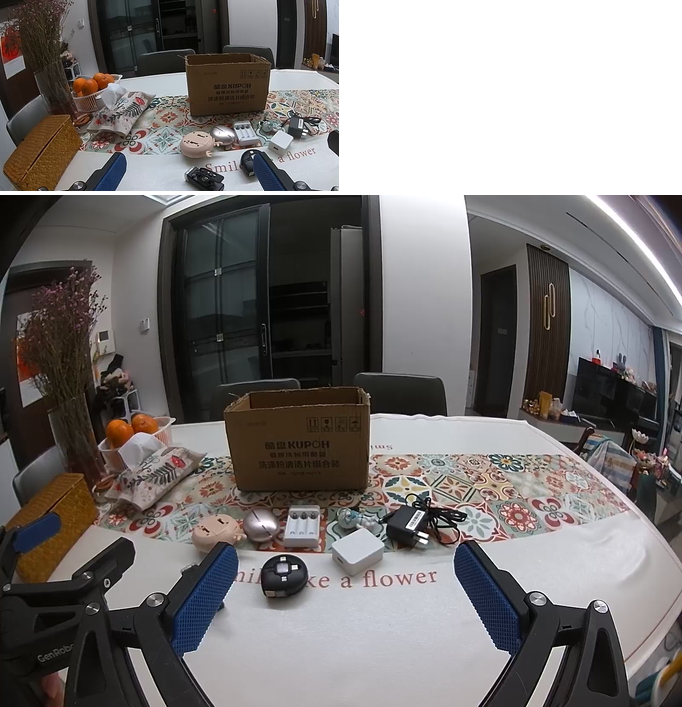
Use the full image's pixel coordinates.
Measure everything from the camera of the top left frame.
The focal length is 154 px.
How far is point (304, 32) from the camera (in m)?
1.962
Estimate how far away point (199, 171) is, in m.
0.255
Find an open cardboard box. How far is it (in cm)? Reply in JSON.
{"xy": [228, 84], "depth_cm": 37.8}
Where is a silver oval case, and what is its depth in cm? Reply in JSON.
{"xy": [222, 135], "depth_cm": 32.2}
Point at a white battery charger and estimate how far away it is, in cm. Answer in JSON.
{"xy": [245, 132], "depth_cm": 35.0}
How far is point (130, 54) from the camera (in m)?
1.649
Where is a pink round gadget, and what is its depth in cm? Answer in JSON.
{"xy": [196, 144], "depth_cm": 29.7}
